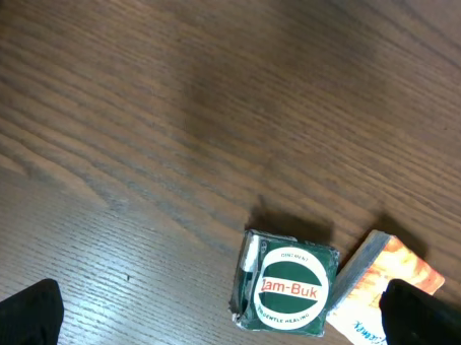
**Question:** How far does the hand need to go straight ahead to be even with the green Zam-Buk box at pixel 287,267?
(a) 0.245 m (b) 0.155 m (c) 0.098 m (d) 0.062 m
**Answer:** c

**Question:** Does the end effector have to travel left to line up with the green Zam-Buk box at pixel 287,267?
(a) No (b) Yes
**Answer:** a

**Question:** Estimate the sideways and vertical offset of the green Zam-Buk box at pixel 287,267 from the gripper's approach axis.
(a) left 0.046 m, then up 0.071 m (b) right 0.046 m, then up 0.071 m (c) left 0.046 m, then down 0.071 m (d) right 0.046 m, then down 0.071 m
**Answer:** d

